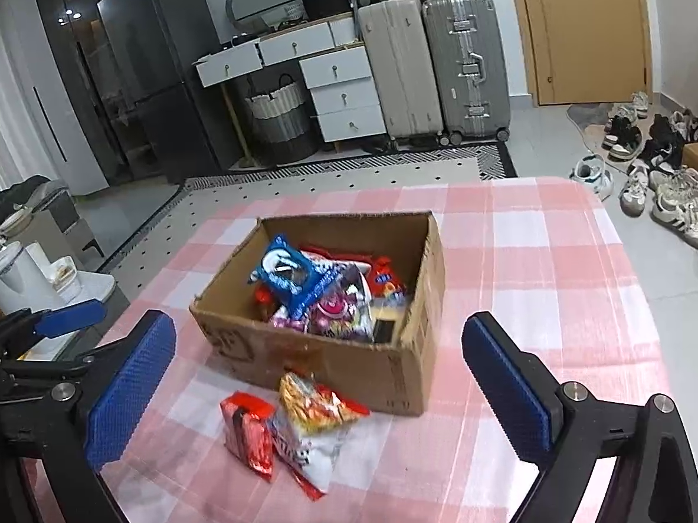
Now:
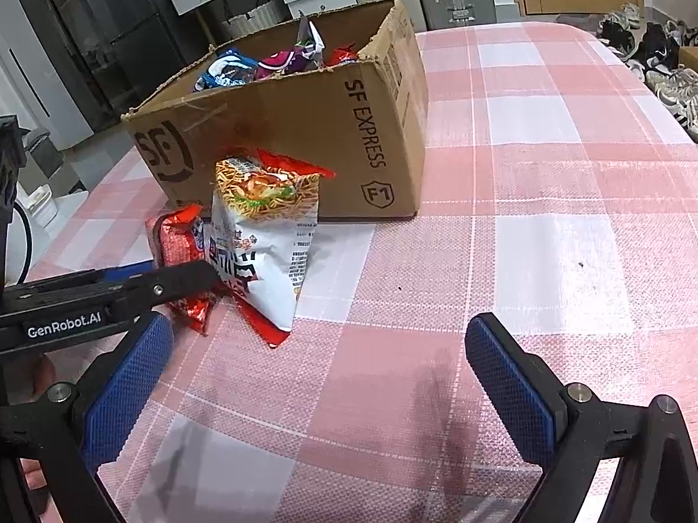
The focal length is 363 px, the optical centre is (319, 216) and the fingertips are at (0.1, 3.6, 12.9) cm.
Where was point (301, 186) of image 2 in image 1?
[347, 421]
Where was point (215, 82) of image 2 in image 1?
[269, 278]
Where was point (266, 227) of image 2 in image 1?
[318, 436]
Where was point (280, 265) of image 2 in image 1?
[325, 454]
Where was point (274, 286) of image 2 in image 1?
[320, 467]
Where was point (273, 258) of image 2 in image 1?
[321, 451]
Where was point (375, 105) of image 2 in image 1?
[406, 365]
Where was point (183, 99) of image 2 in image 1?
[253, 324]
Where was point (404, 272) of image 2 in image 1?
[410, 458]
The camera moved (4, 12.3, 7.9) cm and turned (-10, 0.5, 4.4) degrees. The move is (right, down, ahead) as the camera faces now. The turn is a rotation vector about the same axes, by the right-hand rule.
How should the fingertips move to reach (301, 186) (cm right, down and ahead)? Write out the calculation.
Same point in image 1: (347, 421)
Lens distortion: too large to triangulate
Depth by eye ≈ 19.4 cm
Right of the camera = (x - centre x) · depth / focal length = (301 - 319) · 19.4 / 363 = -1.0 cm
Down from the camera = (y - centre y) · depth / focal length = (186 - 216) · 19.4 / 363 = -1.6 cm
From the fingertips = (right, down, depth) - fingertips = (-1.0, -1.6, 19.4) - (0.1, 3.6, 12.9) = (-1.1, -5.2, 6.5) cm
Between the fingers? no
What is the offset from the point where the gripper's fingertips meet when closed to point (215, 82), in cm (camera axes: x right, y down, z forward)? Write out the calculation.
Same point in image 1: (269, 278)
Lens distortion: too large to triangulate
Depth by eye ≈ 30.0 cm
Right of the camera ≈ -9.3 cm
Down from the camera ≈ -12.1 cm
From the fingertips = (right, down, depth) - fingertips = (-9.3, -12.1, 30.0) - (0.1, 3.6, 12.9) = (-9.4, -15.7, 17.1) cm
Between the fingers? no
